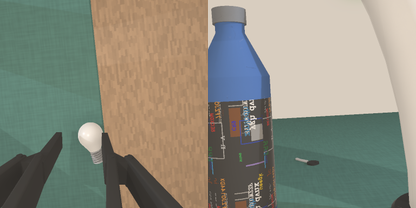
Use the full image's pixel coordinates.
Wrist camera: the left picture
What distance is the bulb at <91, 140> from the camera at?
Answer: 6.3 in.
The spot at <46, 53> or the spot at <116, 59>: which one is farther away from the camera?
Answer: The spot at <116, 59>.
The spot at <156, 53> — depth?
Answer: 36.3 in.
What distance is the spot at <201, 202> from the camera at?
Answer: 39.0 in.
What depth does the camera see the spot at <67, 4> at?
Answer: 7.2 in.
